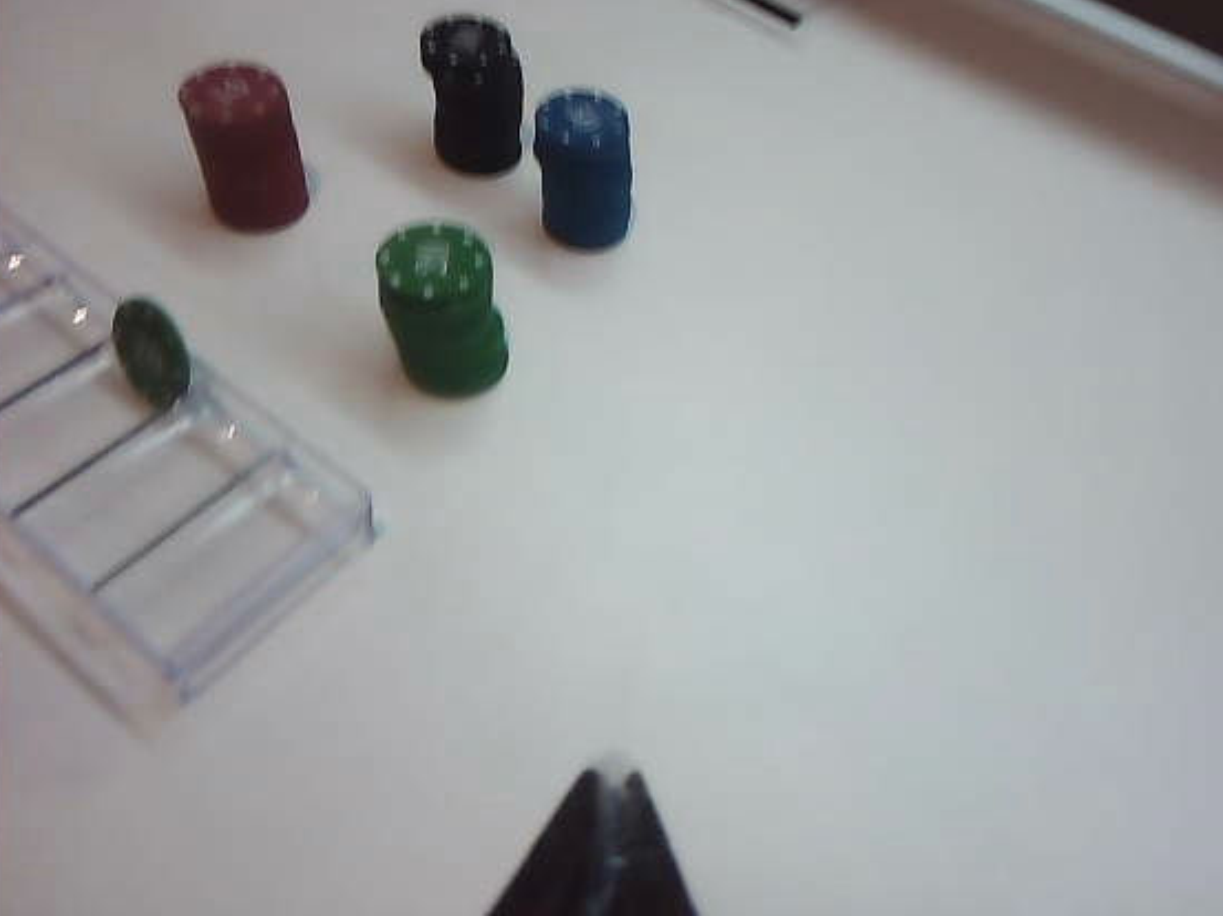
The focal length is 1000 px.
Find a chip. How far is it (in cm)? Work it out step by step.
Location: (151, 350)
Opposite edges: (125, 299), (176, 402)
Apparent size = √((176 - 125)² + (402 - 299)²) = 115 px
Physical size ≈ 3.9 cm
Distance = focal length × physical size / apparent size = 1000 × 3.9 / 115 = 33.9 cm
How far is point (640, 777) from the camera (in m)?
0.297
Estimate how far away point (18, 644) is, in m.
0.298
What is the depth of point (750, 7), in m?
0.588
